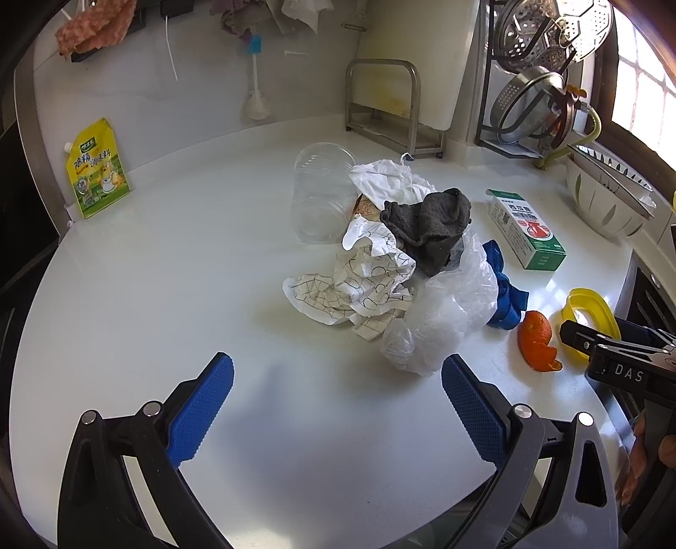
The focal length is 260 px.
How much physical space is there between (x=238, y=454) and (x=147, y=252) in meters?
0.24

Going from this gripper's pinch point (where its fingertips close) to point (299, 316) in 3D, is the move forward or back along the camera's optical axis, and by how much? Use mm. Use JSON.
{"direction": "forward", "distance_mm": 47}

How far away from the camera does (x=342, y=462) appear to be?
113mm

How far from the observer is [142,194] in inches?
13.86

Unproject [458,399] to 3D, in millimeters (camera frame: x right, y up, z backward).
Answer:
(48, -47, -89)

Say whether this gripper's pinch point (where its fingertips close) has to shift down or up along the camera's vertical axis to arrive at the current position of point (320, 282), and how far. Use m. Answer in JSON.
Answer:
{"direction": "up", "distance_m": 0.035}

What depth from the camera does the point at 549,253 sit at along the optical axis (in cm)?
19.0

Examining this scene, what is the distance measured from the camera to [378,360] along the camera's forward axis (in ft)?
0.51

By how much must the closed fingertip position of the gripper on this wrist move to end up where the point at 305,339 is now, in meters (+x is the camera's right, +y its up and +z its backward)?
(-0.021, -0.002, -0.035)

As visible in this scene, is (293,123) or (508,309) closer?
(508,309)

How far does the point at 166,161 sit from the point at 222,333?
42.7 cm

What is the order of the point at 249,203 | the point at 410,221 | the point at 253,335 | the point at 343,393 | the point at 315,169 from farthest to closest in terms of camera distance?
the point at 249,203 > the point at 315,169 > the point at 410,221 > the point at 253,335 > the point at 343,393

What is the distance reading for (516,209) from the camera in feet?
0.77

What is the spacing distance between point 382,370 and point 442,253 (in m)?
0.09

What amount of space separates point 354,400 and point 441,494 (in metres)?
0.08

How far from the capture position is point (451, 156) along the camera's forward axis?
38.5cm

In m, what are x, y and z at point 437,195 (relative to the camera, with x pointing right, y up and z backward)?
(0.086, 0.076, -0.205)

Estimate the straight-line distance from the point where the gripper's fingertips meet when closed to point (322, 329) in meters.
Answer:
0.04

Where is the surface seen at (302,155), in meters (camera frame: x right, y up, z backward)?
(-0.036, 0.130, -0.239)

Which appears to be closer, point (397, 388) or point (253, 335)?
point (397, 388)

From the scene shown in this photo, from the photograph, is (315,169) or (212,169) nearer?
(315,169)

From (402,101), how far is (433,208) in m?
0.27

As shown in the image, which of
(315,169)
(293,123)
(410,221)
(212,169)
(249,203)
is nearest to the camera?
(410,221)

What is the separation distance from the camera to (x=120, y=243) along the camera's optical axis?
0.25 meters

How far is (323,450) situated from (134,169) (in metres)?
0.55

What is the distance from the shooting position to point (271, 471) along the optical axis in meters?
0.11

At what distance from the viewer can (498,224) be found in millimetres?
255
